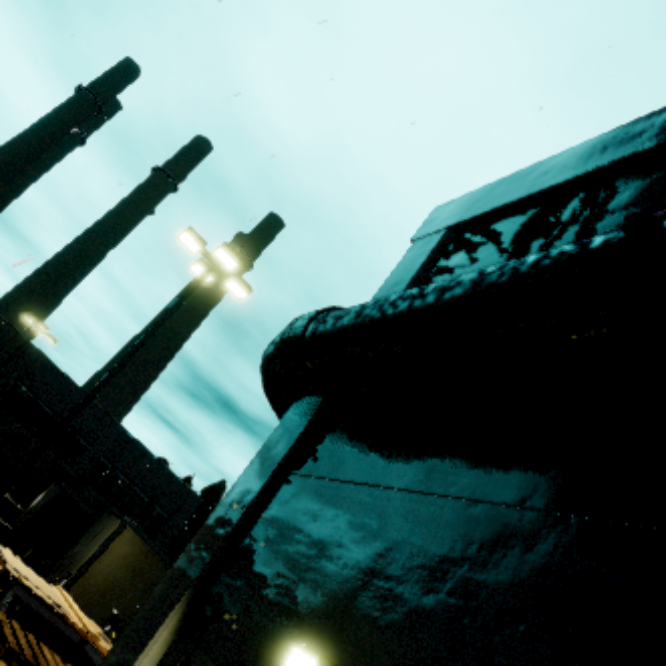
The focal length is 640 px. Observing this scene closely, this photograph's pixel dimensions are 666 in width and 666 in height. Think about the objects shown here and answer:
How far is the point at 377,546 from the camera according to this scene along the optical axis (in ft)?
21.4

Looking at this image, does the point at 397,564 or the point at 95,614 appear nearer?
the point at 397,564

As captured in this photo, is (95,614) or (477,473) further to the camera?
(95,614)

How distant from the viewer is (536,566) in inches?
199

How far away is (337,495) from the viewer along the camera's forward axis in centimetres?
775

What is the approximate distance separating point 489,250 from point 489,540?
5266 mm

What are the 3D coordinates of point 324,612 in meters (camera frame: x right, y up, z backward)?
(-0.09, -2.61, -6.36)

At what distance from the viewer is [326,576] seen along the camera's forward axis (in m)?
6.75

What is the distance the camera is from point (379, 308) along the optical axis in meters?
7.39

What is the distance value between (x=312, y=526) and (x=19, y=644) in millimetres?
5174

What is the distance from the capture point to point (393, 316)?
7.04m

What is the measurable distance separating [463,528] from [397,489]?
4.01 feet

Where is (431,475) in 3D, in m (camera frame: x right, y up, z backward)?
(0.98, -1.41, -6.75)

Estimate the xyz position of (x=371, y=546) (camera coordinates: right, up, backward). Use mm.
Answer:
(359, -2069, -6606)

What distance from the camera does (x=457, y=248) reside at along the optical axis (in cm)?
1067

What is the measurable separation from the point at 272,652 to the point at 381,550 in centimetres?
144

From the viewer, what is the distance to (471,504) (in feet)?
19.8

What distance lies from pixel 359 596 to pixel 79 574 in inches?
614

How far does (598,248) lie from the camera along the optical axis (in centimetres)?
501

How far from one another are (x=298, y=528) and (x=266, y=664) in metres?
1.67
